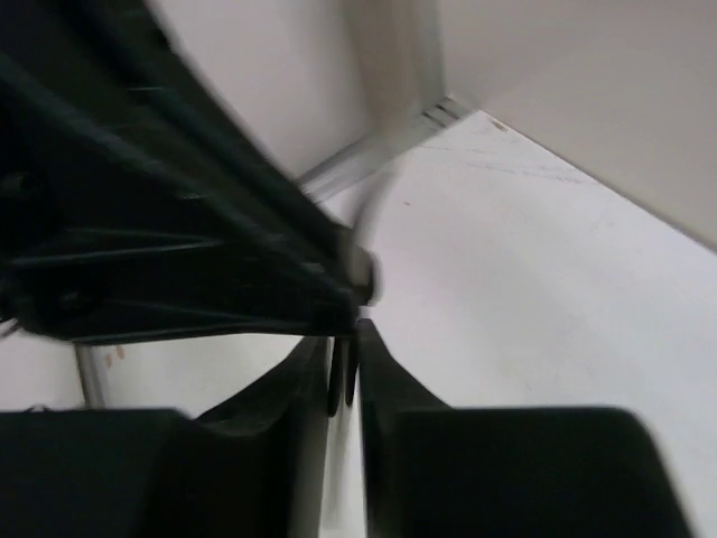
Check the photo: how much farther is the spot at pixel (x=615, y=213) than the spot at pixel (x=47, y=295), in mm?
449

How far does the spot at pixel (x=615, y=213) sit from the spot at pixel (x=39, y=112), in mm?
611

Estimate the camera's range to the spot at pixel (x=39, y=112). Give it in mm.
90

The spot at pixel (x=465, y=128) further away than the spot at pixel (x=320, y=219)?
Yes

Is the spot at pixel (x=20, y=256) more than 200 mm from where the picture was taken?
No

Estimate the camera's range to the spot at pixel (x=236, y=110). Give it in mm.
673

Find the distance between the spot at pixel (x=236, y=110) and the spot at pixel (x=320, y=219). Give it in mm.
637

